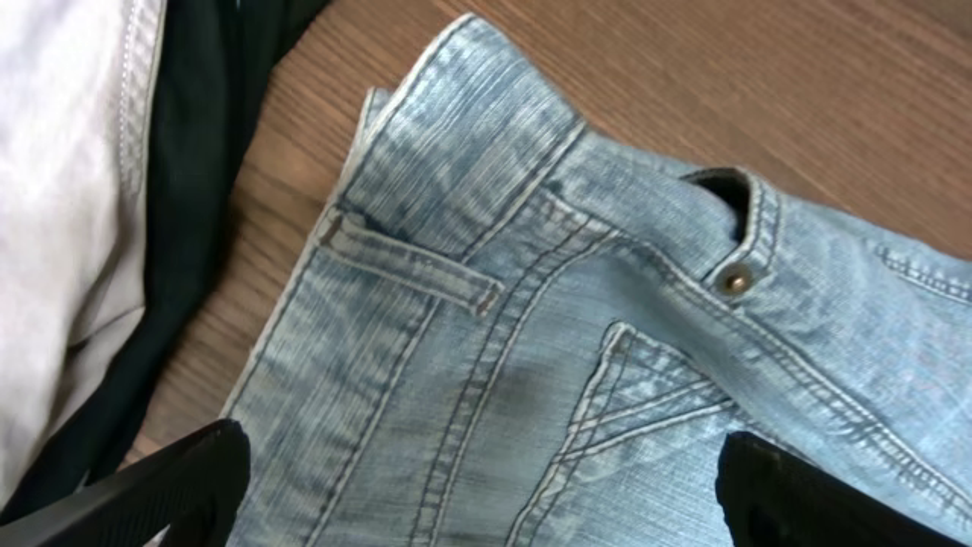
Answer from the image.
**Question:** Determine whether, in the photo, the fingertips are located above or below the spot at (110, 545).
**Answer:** above

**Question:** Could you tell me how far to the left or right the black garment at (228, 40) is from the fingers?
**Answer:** left by 0.092 m

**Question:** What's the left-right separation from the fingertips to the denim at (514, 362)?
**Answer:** right by 0.011 m

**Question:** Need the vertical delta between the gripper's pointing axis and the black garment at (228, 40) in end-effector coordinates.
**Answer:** up by 0.071 m

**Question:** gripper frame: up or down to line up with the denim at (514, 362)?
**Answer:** down

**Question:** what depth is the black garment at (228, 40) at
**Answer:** around 0.174 m

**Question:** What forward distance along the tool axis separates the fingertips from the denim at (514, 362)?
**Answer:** around 0.090 m

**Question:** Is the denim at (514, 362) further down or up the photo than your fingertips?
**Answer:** up

